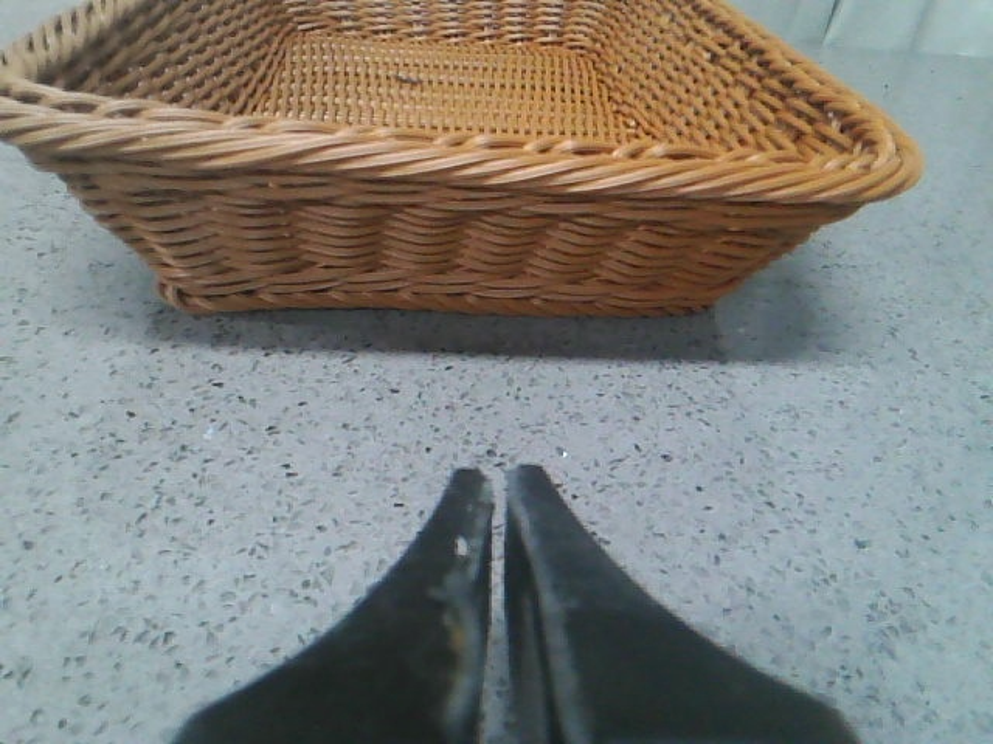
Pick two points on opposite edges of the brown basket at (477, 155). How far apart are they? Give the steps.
True size ~ 21.5 cm
Opposite edges: (30, 157), (919, 157)
Size in the image = 919 - 30 = 889 px
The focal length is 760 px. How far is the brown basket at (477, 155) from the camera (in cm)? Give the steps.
Distance = focal length * true size / size in the image = 760 * 21.5 / 889 = 18.4 cm
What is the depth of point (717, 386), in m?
0.221
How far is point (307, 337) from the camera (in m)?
0.222
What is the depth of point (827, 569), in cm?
17.0
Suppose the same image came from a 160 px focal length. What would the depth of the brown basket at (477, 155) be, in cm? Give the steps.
Distance = focal length * true size / size in the image = 160 * 21.5 / 889 = 3.9 cm
